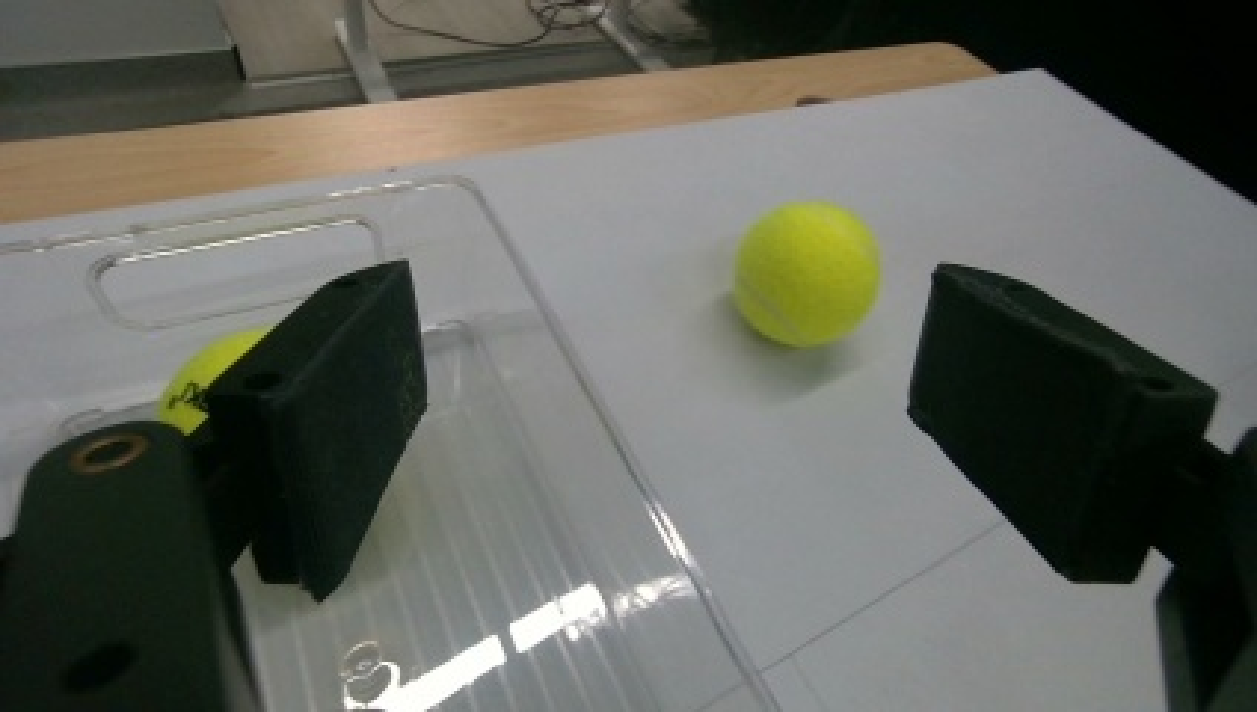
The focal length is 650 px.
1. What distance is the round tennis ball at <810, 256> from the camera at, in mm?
Roughly 268 millimetres.
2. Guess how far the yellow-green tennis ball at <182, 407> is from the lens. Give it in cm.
The depth is 17.5 centimetres.
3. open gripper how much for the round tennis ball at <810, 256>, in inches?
2.4 inches or so.
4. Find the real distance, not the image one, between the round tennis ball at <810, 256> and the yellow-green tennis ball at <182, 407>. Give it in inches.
Approximately 8.9 inches.
